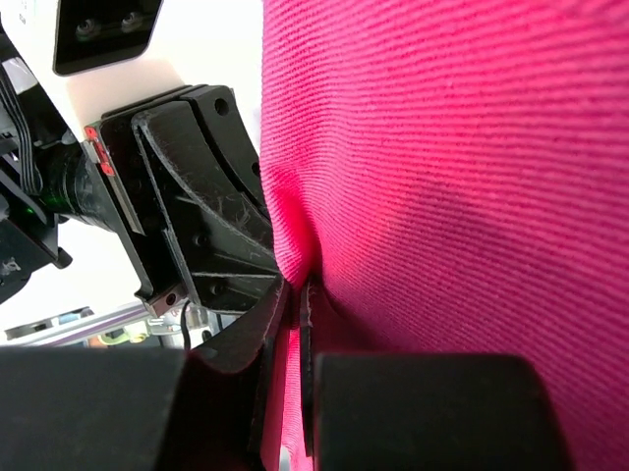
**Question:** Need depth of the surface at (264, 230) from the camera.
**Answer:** Approx. 6.7in

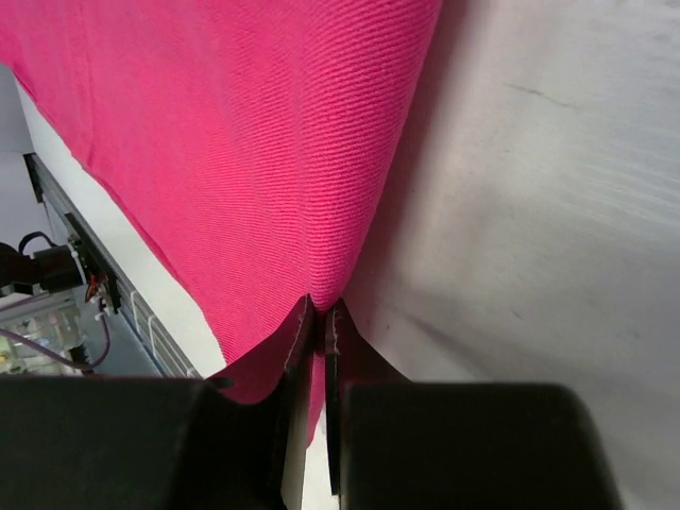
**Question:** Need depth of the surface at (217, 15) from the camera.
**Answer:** Approx. 6.4in

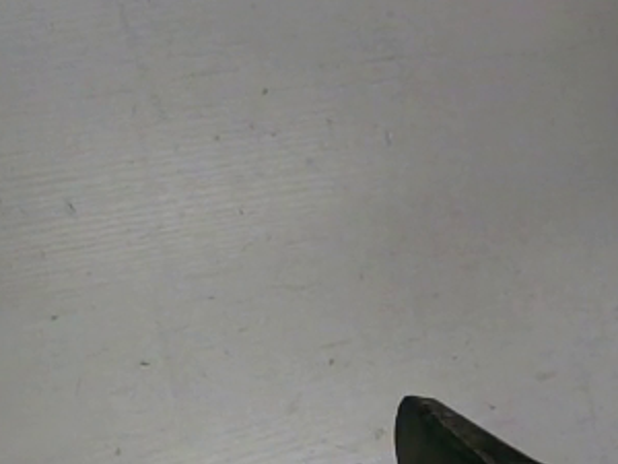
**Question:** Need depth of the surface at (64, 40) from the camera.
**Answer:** Approx. 14.9in

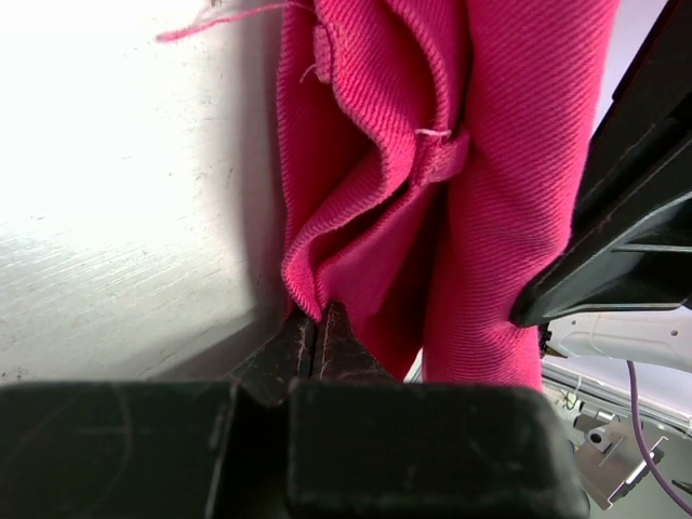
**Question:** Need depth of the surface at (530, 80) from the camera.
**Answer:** Approx. 3.4in

